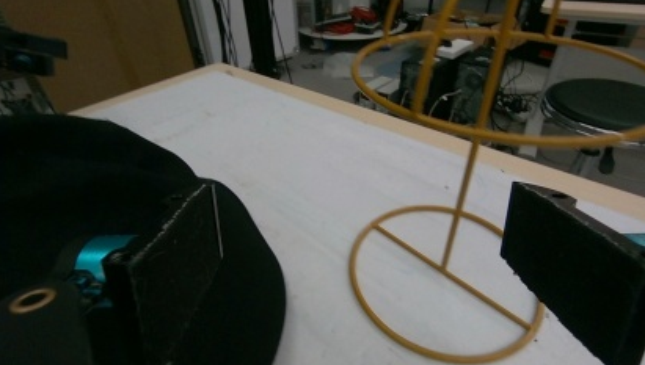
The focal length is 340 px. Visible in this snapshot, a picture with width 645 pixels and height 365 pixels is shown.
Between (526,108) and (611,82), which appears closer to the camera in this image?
(611,82)

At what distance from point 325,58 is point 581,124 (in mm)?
2143

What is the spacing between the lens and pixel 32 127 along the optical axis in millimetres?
202

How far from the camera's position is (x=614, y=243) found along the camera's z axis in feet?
0.211

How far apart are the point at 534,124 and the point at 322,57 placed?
5.563ft

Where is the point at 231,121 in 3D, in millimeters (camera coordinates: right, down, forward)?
(-143, -96, 536)

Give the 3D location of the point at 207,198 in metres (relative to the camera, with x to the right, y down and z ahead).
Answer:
(-0.030, 0.004, 0.090)

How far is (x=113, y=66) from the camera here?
66.63 inches

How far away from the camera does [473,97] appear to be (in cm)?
161.6

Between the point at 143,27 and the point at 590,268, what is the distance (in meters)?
2.062

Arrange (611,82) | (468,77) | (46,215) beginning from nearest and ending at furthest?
(46,215), (611,82), (468,77)

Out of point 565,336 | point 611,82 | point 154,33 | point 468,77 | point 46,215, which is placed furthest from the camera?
point 154,33

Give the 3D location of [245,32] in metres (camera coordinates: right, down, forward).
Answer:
(-0.456, -0.894, 2.016)

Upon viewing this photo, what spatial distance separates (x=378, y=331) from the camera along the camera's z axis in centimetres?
25.4

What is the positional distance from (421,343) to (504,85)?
225.3 cm

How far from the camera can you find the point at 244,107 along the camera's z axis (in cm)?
57.2

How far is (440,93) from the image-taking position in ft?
5.260

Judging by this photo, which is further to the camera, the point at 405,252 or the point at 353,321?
the point at 405,252

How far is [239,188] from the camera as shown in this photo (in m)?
0.398

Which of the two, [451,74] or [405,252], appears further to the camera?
[451,74]

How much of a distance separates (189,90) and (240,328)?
1.761 ft

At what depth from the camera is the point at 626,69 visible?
136.4 centimetres

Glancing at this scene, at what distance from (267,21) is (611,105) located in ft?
3.955
